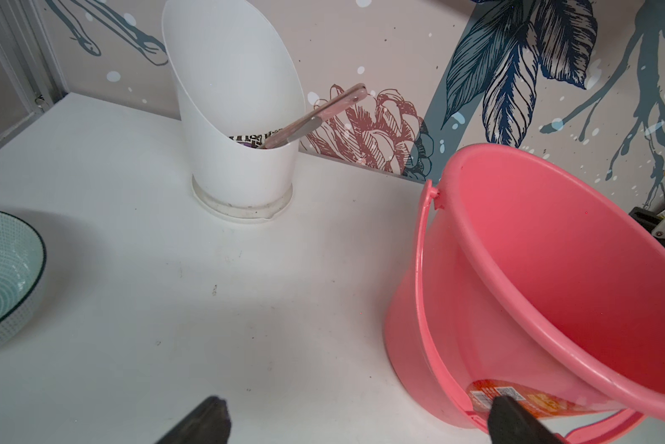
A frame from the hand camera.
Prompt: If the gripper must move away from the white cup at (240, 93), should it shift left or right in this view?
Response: right

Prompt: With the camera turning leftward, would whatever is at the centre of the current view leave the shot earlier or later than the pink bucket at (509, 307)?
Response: later

